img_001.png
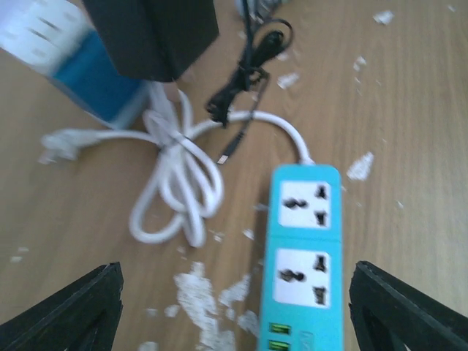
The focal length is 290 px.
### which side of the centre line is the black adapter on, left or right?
left

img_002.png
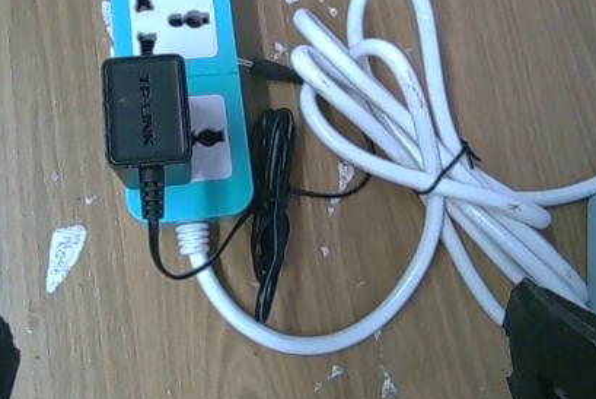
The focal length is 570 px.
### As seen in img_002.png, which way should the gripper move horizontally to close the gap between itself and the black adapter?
left

